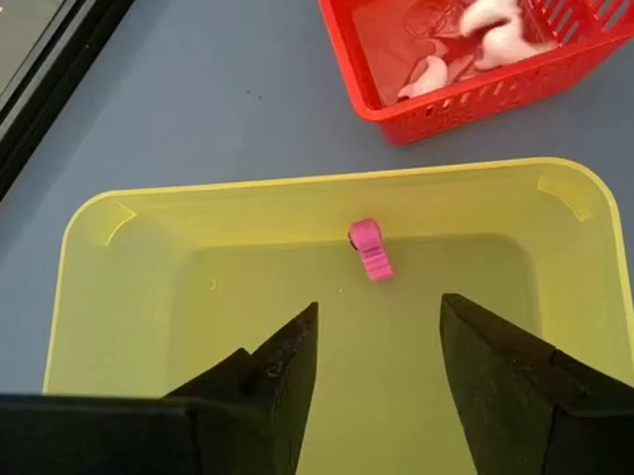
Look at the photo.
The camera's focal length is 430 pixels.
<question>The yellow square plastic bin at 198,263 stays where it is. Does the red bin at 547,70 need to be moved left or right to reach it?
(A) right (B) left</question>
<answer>B</answer>
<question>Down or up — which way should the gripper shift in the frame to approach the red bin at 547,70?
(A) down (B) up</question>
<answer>B</answer>
